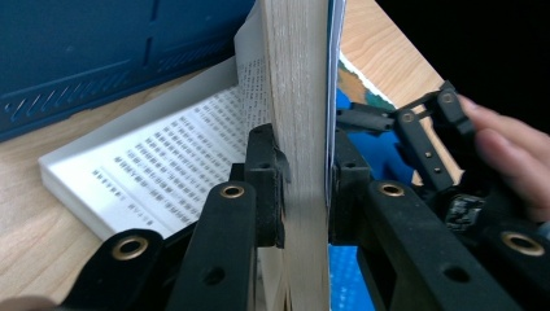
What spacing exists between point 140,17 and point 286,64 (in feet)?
0.303

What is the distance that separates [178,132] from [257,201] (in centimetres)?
11.8

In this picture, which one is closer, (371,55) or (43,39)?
(43,39)

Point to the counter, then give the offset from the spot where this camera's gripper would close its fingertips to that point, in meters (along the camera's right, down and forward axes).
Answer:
[39, 219], offset (-0.121, 0.036, 0.030)

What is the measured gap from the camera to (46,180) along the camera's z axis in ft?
0.468

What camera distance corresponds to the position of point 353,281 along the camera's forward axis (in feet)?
0.543

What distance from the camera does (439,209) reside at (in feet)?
0.504

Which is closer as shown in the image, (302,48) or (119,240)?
(119,240)

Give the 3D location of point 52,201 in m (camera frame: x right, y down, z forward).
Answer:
(-0.114, 0.023, 0.143)

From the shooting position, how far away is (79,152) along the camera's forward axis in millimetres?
152

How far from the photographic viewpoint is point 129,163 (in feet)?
0.529

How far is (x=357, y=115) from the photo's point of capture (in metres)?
0.152

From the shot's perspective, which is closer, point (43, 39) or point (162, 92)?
point (43, 39)

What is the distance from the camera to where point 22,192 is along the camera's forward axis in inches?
5.45

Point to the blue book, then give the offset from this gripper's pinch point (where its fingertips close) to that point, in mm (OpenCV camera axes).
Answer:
[295,78], offset (2, -20, -20)

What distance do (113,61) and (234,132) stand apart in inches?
3.31

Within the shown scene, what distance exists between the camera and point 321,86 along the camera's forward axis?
0.087 metres

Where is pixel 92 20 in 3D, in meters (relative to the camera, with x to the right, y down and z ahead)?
(-0.078, -0.058, 0.119)

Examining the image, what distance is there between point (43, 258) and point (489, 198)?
224 mm
